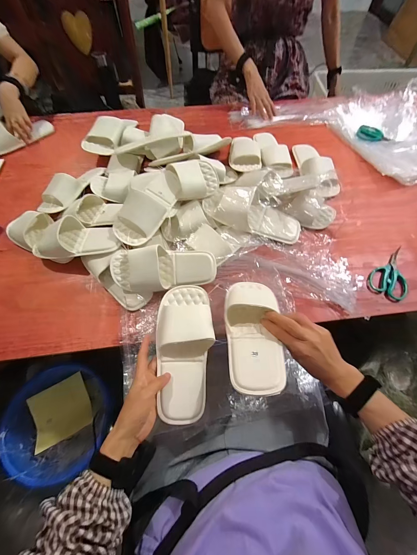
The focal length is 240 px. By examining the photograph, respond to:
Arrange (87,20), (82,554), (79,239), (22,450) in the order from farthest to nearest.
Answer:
(87,20) > (22,450) > (79,239) > (82,554)

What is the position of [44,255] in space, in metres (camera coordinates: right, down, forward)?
(-0.394, -0.052, 0.571)

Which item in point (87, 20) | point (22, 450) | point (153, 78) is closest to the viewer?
point (22, 450)

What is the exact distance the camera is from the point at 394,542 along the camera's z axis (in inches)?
30.47

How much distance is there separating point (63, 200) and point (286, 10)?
1.020 meters

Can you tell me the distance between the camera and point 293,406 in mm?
449

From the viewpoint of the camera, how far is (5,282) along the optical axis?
22.45 inches

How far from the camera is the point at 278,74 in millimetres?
954

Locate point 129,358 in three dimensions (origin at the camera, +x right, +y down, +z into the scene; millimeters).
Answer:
(-168, 171, 505)

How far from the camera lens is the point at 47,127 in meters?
0.850

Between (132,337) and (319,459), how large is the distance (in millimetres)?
407

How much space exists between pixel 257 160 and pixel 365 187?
1.122ft

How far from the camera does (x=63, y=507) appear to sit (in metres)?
0.294

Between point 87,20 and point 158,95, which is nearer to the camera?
point 87,20

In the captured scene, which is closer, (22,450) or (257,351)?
(257,351)

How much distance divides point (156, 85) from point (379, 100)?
5.978 feet

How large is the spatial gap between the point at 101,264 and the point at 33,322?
202mm

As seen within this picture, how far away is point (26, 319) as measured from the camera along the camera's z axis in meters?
0.547

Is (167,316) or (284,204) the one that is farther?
(284,204)

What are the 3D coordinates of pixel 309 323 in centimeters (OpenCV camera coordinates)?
(17.0, 7.8, 40.2)

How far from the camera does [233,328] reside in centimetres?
43.1

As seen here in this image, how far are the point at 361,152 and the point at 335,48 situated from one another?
0.608 metres

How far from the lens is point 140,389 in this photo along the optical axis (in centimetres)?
37.8
